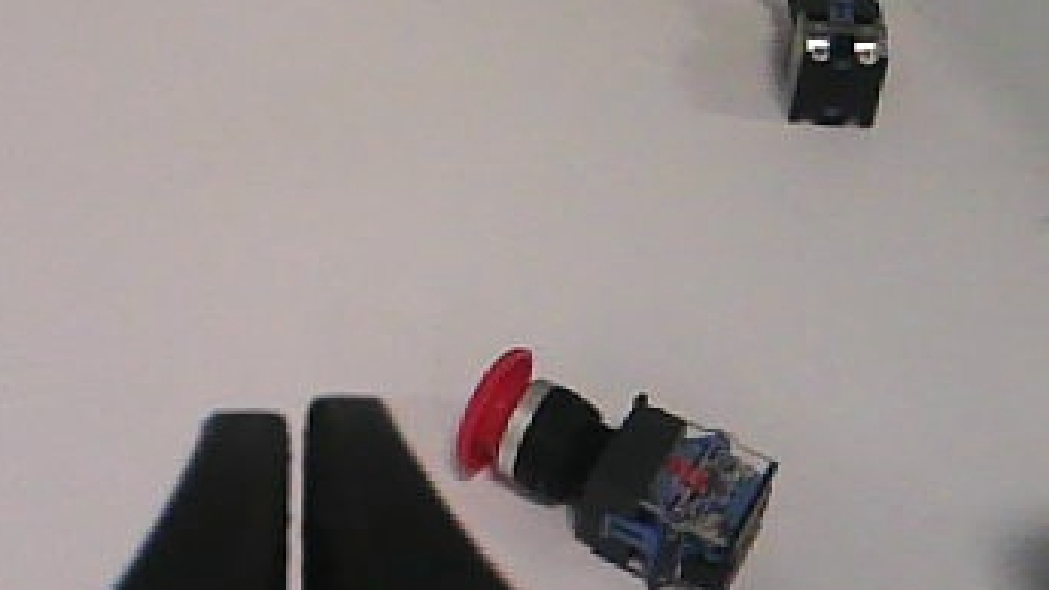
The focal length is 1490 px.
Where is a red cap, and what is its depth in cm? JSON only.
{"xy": [497, 387], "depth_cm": 40.0}
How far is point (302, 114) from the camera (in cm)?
56.2
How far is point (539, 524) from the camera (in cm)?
40.4
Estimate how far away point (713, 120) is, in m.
0.552
